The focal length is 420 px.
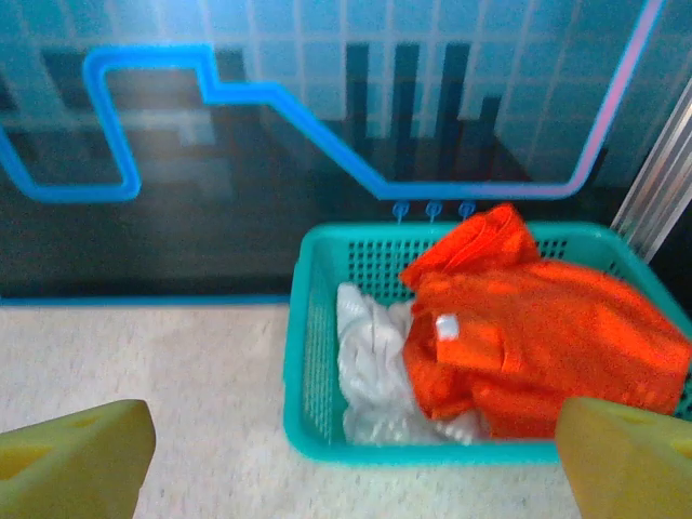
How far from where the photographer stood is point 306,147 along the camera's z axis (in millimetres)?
413

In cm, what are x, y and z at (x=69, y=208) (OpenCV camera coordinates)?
(-30.3, -6.1, 45.8)

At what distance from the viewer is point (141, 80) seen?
1.210 ft

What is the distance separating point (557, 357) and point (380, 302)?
21.1cm

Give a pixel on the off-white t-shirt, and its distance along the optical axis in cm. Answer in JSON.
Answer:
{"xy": [373, 362], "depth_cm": 44.0}

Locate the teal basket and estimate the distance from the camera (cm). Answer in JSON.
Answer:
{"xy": [305, 358], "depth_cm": 35.3}

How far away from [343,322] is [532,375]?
7.75 inches

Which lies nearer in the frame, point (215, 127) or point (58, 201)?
point (215, 127)

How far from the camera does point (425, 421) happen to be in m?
0.37

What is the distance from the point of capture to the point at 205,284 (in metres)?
0.54

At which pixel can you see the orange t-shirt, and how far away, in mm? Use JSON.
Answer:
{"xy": [541, 336], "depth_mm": 365}

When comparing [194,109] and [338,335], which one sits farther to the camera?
[338,335]

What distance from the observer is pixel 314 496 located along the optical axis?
1.206 ft

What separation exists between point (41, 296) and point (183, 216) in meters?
0.25

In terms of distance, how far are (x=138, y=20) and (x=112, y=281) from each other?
32.1 cm

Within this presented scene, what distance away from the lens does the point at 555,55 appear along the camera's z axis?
35.2 centimetres

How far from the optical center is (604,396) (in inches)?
13.39

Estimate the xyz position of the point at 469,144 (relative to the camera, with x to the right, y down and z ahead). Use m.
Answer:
(0.118, -0.116, 0.410)

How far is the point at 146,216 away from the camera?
18.37 inches
